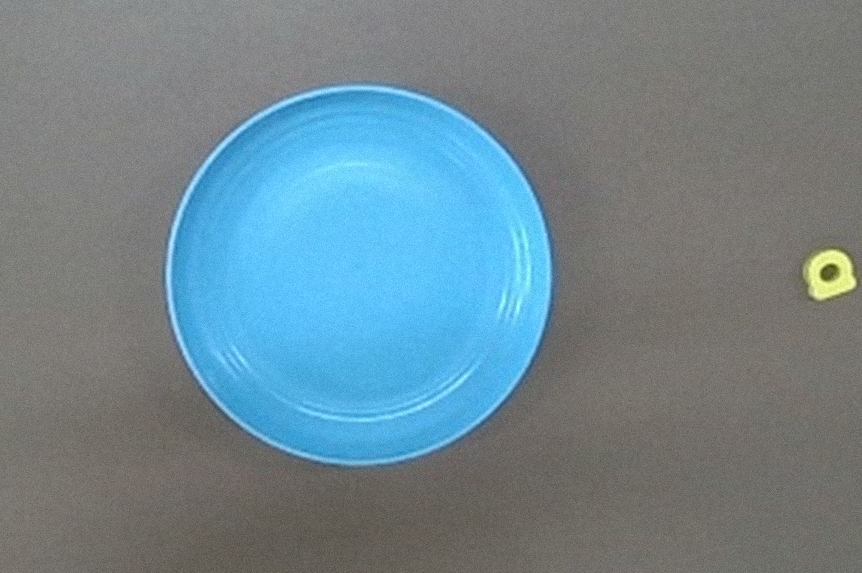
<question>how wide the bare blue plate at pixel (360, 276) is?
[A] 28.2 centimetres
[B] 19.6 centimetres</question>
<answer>B</answer>
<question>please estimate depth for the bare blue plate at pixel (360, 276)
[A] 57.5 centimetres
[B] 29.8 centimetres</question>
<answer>A</answer>
